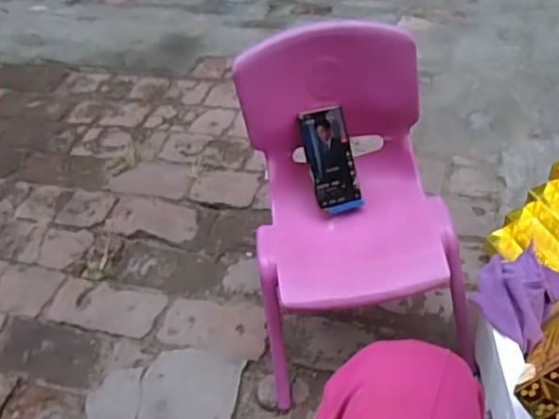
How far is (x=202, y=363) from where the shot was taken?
1.04m

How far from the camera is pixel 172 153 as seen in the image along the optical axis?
1440 mm

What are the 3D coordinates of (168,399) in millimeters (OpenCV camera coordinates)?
(-192, 335, 1023)

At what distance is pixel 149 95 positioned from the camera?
63.71 inches

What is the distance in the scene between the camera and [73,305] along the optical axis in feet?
3.97

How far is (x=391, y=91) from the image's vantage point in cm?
87.9

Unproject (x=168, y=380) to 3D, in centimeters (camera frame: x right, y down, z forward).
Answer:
(-19.5, 30.8, 104.5)

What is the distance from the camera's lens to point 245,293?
1.15 meters

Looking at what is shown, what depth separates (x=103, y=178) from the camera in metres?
1.42

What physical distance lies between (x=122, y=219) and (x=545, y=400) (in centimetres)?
97.7

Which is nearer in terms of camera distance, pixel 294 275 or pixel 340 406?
pixel 340 406

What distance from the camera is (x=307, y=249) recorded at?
88.1 cm

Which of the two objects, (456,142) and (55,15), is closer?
(456,142)

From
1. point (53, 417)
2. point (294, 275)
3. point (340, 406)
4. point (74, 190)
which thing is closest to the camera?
point (340, 406)

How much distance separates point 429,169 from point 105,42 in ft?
3.62

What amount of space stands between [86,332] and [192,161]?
0.46 meters

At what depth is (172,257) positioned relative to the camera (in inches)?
49.50

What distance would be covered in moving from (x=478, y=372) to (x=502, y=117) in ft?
2.16

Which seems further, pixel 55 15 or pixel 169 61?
pixel 55 15

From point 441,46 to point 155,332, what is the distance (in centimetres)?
106.8

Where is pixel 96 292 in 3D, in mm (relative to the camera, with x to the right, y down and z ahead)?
(-367, 172, 1221)

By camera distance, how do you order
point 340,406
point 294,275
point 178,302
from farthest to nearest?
point 178,302 > point 294,275 > point 340,406

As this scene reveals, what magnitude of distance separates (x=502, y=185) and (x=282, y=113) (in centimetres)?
54.2
